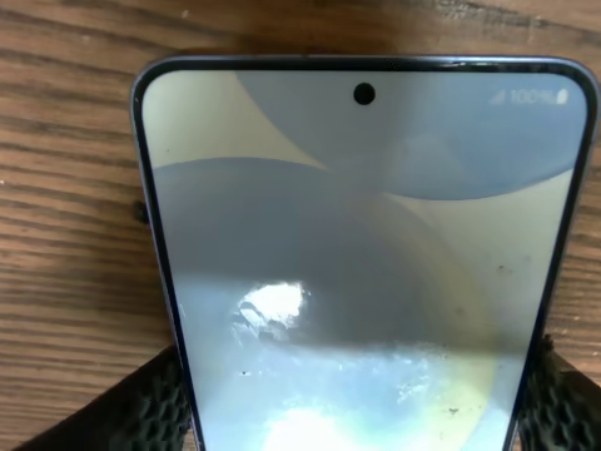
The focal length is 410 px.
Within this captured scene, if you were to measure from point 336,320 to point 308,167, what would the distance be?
3.4 cm

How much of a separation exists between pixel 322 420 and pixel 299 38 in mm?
85

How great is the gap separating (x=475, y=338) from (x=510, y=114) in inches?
1.88

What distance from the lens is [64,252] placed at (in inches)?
3.52

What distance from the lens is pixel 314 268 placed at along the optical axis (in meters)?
0.082

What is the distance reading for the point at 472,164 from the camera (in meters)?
0.069

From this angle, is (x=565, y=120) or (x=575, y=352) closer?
(x=565, y=120)

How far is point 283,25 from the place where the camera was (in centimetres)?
6.8

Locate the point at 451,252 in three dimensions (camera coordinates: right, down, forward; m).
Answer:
(0.029, 0.005, 0.077)

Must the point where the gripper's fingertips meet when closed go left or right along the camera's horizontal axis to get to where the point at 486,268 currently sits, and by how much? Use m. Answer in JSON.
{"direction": "right", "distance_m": 0.028}

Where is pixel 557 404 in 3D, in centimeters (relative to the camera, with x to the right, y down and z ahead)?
(4.7, 3.2, 6.9)

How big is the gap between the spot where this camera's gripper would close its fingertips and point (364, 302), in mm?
22

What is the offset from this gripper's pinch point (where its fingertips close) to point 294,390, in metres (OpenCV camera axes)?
(-0.010, 0.005, 0.002)

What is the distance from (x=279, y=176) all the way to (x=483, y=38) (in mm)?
42

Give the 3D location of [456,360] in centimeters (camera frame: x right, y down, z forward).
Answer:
(3.5, 3.0, 8.8)

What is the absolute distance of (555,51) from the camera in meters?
0.065

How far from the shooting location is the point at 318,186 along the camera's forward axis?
75mm

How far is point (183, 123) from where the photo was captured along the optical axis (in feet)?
0.234

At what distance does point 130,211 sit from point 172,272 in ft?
0.048

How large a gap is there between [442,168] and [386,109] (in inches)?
0.58

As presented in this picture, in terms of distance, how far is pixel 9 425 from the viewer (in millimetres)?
113

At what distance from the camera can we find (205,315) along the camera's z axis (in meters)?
0.089

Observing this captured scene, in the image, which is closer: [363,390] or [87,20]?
[87,20]

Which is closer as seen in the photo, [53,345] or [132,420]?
[132,420]
